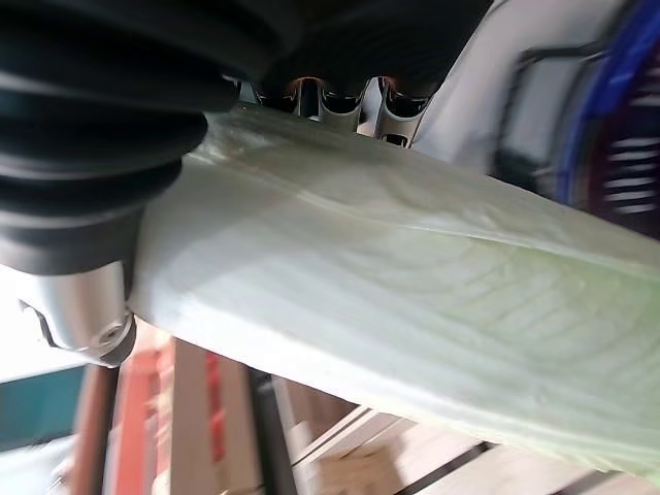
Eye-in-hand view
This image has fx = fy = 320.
[request] Find the depth of pixel x=613, y=87. Roughly is fine.
[reply] About 357 millimeters.
[request] What's the distance from my viewpoint to pixel x=558, y=339? Roughly is fine.
[reply] Approximately 103 millimeters.
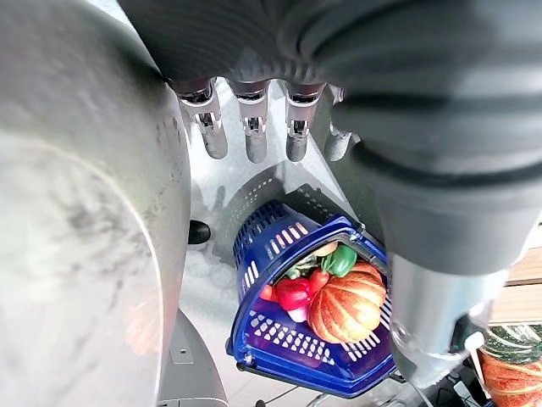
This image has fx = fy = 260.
[request] Find the depth of pixel x=45, y=131. Roughly is fine.
[reply] About 63 millimeters.
[request] What's the distance from my viewpoint to pixel x=296, y=326? Roughly is fine.
[reply] Approximately 643 millimeters.
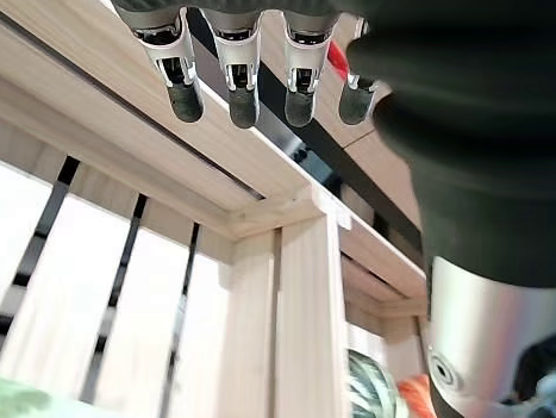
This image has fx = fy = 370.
[request] Find the depth of pixel x=94, y=269. Roughly is fine.
[reply] About 348 millimeters.
[request] What's the distance from my viewpoint to pixel x=31, y=61? Roughly is fine.
[reply] Approximately 298 millimeters.
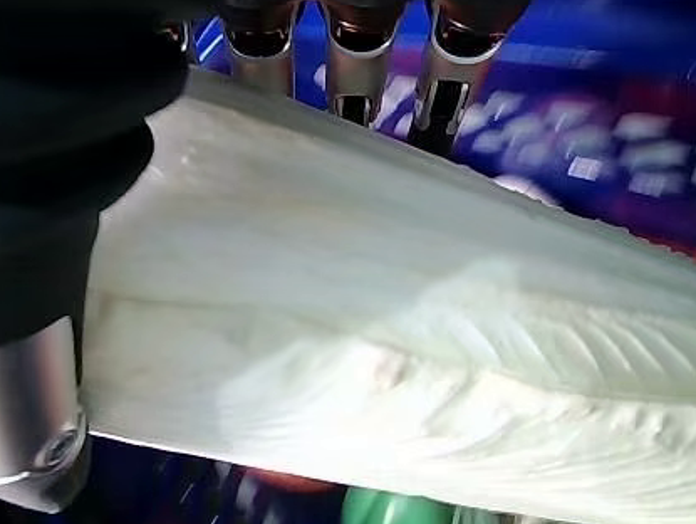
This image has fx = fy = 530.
[request] Find the depth of pixel x=0, y=444. Roughly is fine.
[reply] About 68 millimeters.
[request] What's the distance from my viewpoint to pixel x=91, y=323? Roughly is fine.
[reply] Approximately 86 millimeters.
